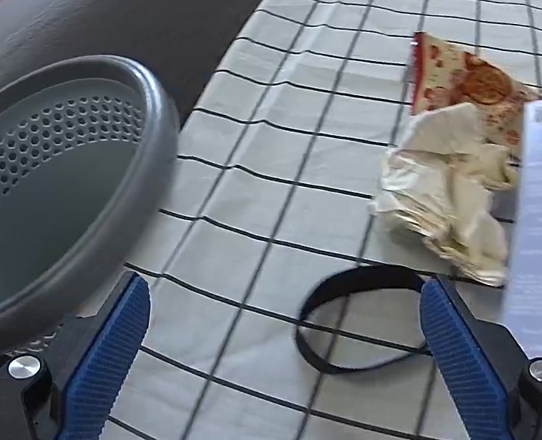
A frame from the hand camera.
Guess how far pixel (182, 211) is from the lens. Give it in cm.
25.2 centimeters

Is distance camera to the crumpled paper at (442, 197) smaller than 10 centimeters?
no

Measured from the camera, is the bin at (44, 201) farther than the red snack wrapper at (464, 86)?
yes

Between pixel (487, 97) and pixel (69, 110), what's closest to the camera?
pixel (487, 97)

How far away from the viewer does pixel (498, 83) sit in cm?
21.7 centimeters

